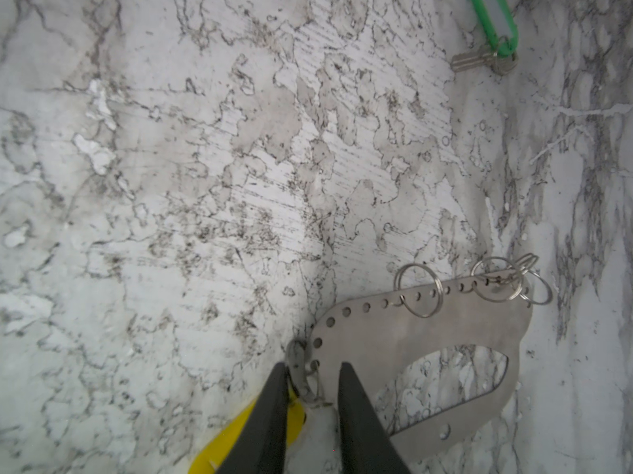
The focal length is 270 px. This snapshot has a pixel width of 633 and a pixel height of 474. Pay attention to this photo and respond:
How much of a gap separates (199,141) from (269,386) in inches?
3.26

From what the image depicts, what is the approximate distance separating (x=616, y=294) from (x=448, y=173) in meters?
0.19

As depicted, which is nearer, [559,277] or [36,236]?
[36,236]

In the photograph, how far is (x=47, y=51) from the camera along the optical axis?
0.265 feet

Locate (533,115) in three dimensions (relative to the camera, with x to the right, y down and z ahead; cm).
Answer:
(14.0, -7.4, 17.0)

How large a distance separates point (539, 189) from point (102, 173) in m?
0.23

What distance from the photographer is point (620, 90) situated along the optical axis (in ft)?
0.69

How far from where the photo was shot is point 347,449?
77 millimetres

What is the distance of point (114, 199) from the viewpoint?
8.9 centimetres

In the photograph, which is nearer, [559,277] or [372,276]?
[372,276]

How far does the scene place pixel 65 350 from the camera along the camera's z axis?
85 mm

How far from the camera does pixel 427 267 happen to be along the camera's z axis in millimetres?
140

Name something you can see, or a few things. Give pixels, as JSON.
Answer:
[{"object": "small ring", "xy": [295, 355]}, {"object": "yellow key", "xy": [230, 439]}]

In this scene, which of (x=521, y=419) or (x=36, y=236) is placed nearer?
(x=36, y=236)

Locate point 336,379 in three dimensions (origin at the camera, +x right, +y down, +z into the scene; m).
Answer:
(0.009, 0.058, 0.119)

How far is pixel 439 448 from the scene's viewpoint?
14.4 centimetres

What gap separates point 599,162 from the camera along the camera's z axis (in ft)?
0.66

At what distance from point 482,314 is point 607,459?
0.18m
